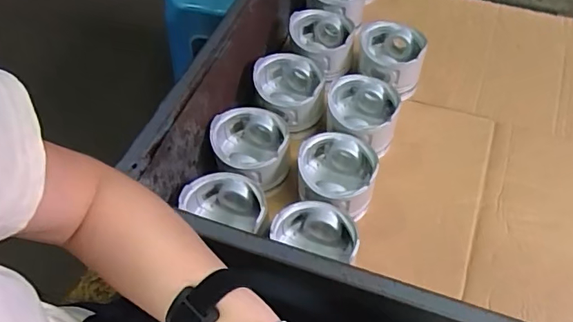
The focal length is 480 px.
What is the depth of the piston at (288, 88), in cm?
72.0
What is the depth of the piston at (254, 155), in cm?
66.0
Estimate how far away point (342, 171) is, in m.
0.60
